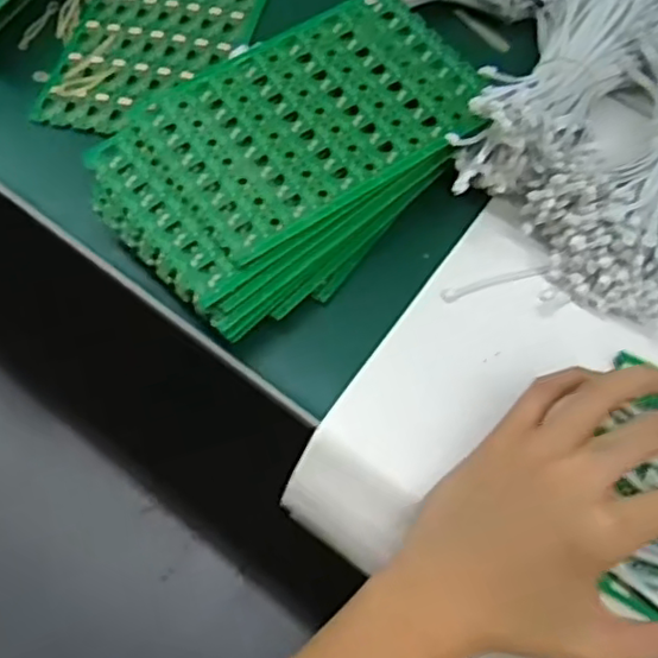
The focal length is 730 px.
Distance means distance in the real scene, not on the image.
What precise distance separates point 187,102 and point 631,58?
0.892ft

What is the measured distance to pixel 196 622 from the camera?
1.02 m

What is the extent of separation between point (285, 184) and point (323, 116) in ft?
0.17

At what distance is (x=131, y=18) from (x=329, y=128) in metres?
0.20

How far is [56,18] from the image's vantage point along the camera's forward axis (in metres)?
0.51

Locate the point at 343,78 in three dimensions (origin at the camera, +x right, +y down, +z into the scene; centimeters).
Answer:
(0.9, -14.6, 42.8)

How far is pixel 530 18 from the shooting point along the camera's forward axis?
495 millimetres

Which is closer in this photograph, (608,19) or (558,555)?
(558,555)

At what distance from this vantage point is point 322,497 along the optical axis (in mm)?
391

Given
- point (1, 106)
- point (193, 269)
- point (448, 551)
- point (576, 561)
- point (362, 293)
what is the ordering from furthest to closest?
point (1, 106), point (362, 293), point (193, 269), point (448, 551), point (576, 561)

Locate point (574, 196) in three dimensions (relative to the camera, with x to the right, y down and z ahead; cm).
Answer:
(13.2, -7.1, 39.5)

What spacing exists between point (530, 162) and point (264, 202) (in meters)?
0.15

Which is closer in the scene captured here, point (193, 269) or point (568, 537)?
point (568, 537)

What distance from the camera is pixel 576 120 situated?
39.2 cm

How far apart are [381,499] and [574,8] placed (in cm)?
31.7

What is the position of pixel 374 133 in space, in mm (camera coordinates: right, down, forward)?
(26, -110, 412)

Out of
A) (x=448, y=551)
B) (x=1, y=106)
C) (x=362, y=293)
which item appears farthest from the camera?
(x=1, y=106)

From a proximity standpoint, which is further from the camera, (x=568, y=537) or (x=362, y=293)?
(x=362, y=293)

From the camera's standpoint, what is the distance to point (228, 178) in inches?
15.69

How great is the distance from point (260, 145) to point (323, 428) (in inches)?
6.31

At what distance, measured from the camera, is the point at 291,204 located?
39.3cm

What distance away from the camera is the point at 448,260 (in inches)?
16.86

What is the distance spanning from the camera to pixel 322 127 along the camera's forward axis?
0.41 metres
